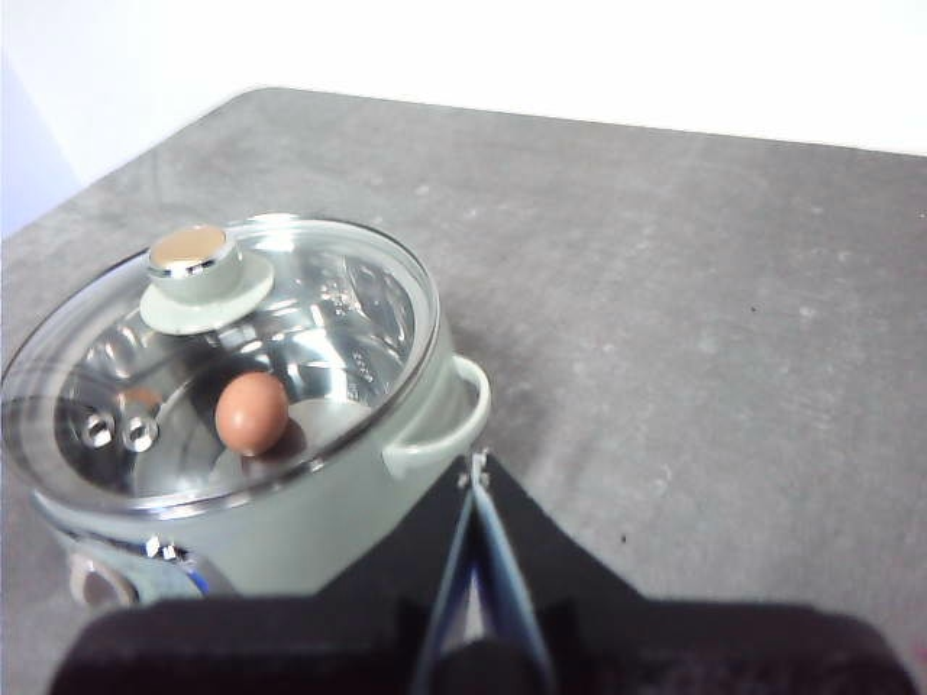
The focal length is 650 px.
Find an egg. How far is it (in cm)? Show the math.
Pixel: (252, 419)
Edge pixels: (252, 372), (252, 455)
Size in the image = 455 − 372 = 83 px
Actual size ≈ 5.1 cm
Distance from the camera = focal length × actual size / size in the image = 650 × 5.1 / 83 = 39.9 cm
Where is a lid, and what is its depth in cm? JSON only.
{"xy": [323, 304], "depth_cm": 45.2}
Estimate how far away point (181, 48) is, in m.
1.052
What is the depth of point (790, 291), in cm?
53.5
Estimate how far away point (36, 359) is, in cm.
37.3
